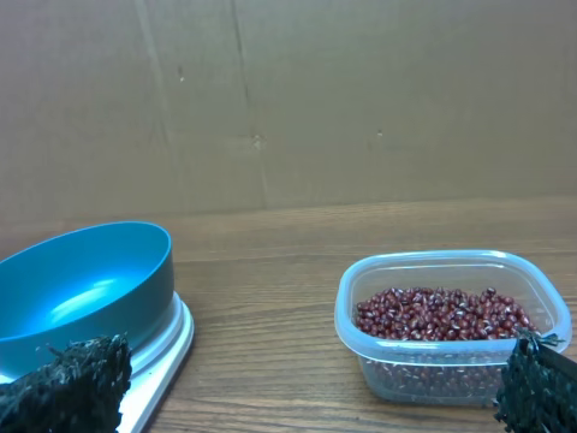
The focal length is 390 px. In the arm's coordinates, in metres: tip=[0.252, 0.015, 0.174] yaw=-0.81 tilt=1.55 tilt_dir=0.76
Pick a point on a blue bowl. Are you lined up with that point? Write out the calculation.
Blue bowl: at (79, 289)
Spot straight below the gripper: below the picture
Gap right in the picture ≈ -0.259 m
Gap up in the picture ≈ 0.246 m
Picture right, in the arm's axes = (cos(yaw), sin(yaw)) = (cos(-0.81), sin(-0.81)) = (0.689, -0.724)
Picture up, in the arm's axes = (-sin(yaw), cos(yaw)) = (0.724, 0.689)
Move = gap right × picture right + gap up × picture up = -0.259 × (0.689, -0.724) + 0.246 × (0.724, 0.689) = (0.000, 0.357) m
New position = tip + move = (0.252, 0.015) + (0.000, 0.357) = (0.252, 0.372) m
Length of the move = √(0.000² + 0.357²) = 0.357 m
Lined up (within 0.02 m)? 0.357 ≥ 0.02, so no
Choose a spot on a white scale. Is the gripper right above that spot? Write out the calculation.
White scale: at (160, 354)
Spot straight below the gripper: below the picture
Gap right in the picture ≈ -0.156 m
Gap up in the picture ≈ 0.176 m
Picture right, in the arm's axes = (cos(yaw), sin(yaw)) = (cos(-0.81), sin(-0.81)) = (0.689, -0.724)
Picture up, in the arm's axes = (-sin(yaw), cos(yaw)) = (0.724, 0.689)
Move = gap right × picture right + gap up × picture up = -0.156 × (0.689, -0.724) + 0.176 × (0.724, 0.689) = (0.020, 0.234) m
New position = tip + move = (0.252, 0.015) + (0.020, 0.234) = (0.272, 0.249) m
Length of the move = √(0.020² + 0.234²) = 0.235 m
Lined up (within 0.02 m)? 0.235 ≥ 0.02, so no
